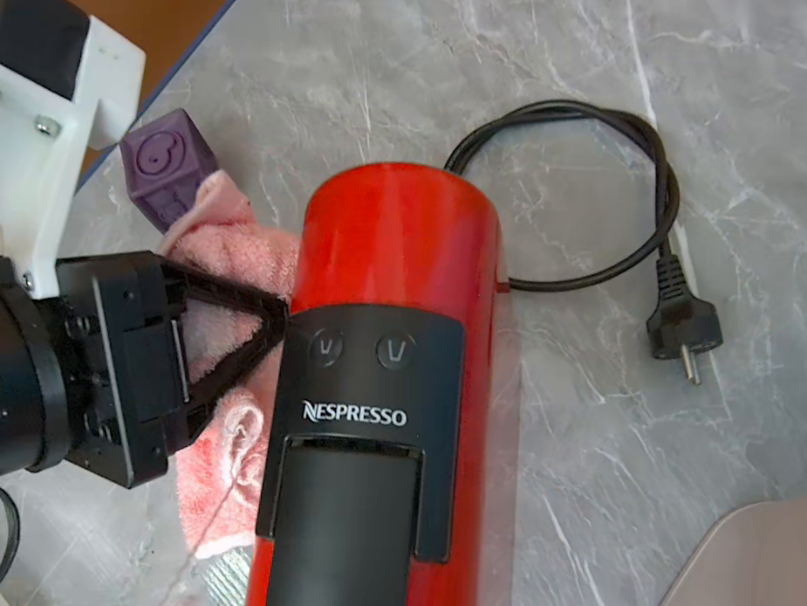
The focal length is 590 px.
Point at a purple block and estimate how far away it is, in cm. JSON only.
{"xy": [167, 155], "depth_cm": 42.8}
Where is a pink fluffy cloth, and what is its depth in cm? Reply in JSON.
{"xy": [220, 239], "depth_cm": 23.3}
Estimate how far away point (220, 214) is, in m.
0.240
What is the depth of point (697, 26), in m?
0.426
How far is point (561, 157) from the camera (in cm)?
42.1
